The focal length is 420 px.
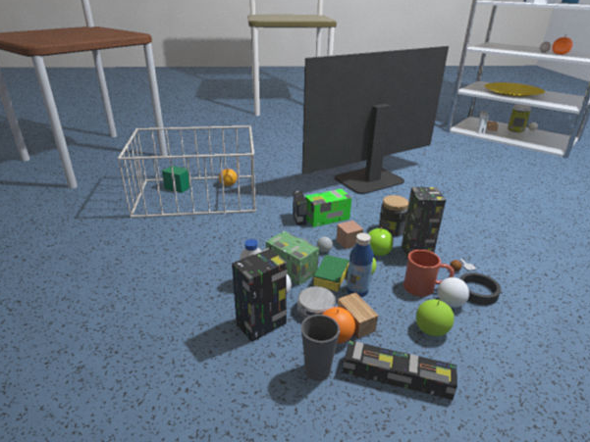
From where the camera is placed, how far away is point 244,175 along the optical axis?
1.553 metres

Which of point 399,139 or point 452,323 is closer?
point 452,323

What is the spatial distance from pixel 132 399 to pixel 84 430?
0.083 meters

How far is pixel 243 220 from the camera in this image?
1.288 meters

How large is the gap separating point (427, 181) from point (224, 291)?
916 mm

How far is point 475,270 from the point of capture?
108.4cm

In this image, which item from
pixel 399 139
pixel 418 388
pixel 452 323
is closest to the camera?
pixel 418 388

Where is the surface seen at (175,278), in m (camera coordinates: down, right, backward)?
(0.142, -0.295, -1.033)

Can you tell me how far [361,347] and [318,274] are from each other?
24.5cm

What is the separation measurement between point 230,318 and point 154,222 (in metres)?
0.491

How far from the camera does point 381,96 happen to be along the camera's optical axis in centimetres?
140.1

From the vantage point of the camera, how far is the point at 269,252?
85.0 cm

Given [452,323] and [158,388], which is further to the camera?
[452,323]

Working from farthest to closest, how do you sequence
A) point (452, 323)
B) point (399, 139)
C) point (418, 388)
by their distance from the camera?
point (399, 139)
point (452, 323)
point (418, 388)

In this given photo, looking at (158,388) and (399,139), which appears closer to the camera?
(158,388)

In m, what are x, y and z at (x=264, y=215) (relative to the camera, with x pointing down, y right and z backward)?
(-0.019, -0.095, -1.316)

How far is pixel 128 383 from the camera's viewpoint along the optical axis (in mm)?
766

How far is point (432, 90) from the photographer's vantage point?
4.956 ft

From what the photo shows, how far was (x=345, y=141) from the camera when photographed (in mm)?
1406

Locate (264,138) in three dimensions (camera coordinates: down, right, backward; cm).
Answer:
(-38.0, -14.0, -193.5)

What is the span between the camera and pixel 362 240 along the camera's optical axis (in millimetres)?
918

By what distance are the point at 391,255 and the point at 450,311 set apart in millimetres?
300

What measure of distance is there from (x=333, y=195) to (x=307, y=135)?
21.0 cm
